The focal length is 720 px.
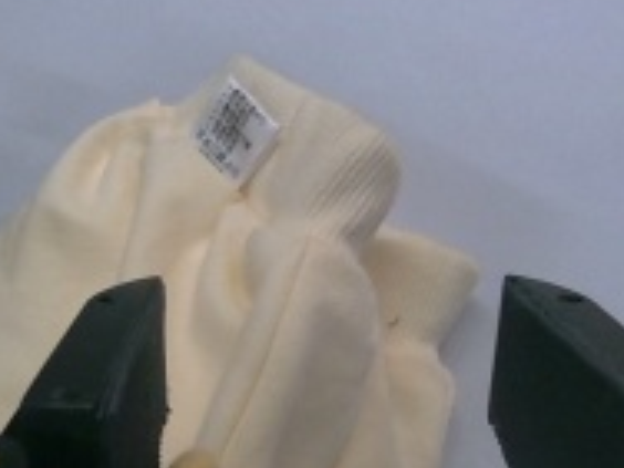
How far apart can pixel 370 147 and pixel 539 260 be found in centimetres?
6.8

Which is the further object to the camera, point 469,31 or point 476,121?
point 469,31

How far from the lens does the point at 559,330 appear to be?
0.09 m

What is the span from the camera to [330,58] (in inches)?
10.08

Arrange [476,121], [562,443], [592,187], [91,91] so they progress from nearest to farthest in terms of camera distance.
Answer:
[562,443] < [592,187] < [476,121] < [91,91]

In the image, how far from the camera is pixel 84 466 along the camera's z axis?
2.60 inches

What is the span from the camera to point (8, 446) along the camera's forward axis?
0.208ft

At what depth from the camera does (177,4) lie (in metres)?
0.30

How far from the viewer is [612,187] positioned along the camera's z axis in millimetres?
199

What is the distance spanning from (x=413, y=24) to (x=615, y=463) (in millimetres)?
207

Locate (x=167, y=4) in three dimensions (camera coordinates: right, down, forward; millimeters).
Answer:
(-60, -93, 300)

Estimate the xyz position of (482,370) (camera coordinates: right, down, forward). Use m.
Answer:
(0.041, 0.033, 0.175)

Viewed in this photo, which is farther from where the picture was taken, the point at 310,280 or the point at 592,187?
the point at 592,187

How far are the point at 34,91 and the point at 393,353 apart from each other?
0.20 m

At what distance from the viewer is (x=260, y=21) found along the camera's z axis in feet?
0.91

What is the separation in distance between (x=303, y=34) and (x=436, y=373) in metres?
0.15

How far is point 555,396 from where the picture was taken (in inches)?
3.34

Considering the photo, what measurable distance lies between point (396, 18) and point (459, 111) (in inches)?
2.09

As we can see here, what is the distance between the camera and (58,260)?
0.588ft

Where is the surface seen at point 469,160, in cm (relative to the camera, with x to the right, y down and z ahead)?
(4.5, -2.1, 21.5)

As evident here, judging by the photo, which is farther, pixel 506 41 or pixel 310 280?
pixel 506 41

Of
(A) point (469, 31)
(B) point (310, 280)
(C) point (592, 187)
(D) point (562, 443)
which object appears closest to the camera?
(D) point (562, 443)
